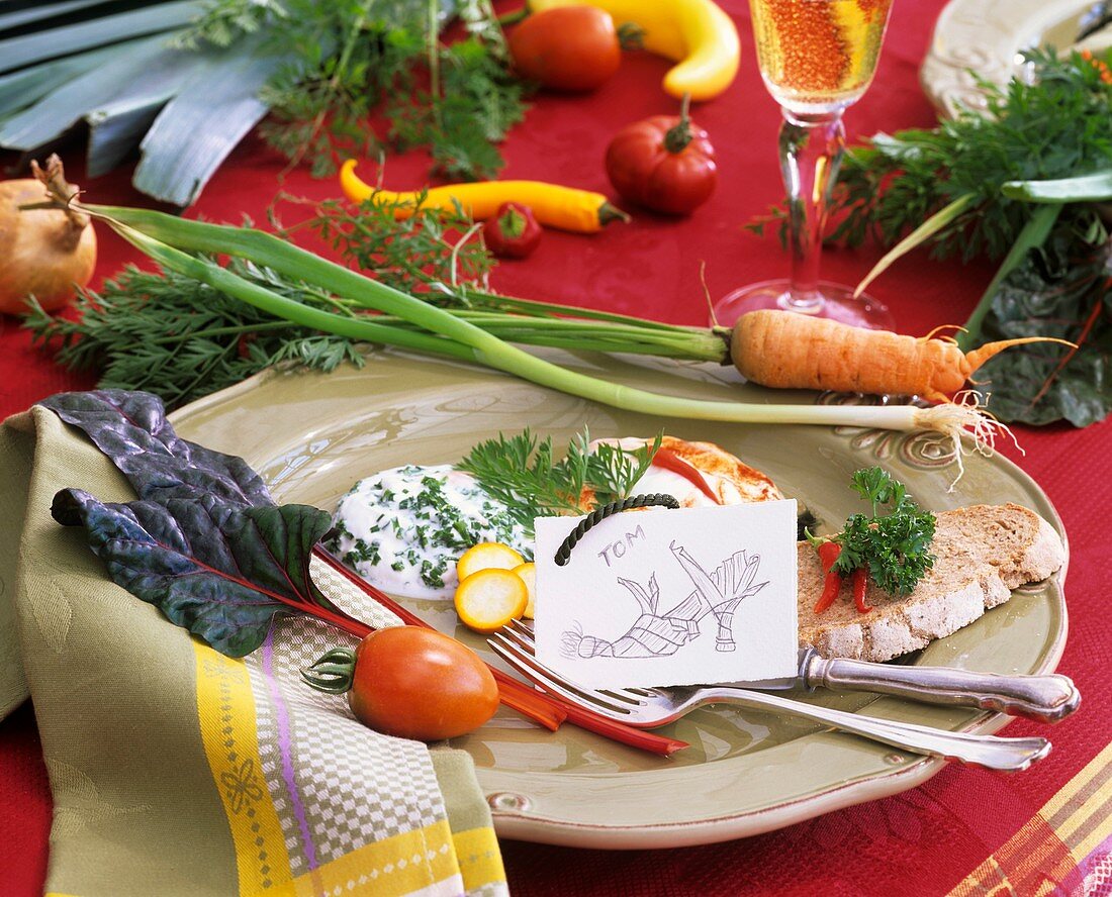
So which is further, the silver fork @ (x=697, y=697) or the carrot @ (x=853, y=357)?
The carrot
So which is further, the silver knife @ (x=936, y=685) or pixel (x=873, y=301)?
Pixel (x=873, y=301)
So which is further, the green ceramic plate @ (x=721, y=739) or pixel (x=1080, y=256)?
Pixel (x=1080, y=256)
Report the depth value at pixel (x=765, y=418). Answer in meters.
About 0.652 meters
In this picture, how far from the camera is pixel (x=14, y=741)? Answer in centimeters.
About 55.4 centimeters
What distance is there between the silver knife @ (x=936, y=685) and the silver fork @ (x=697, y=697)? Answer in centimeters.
About 7.4 centimeters
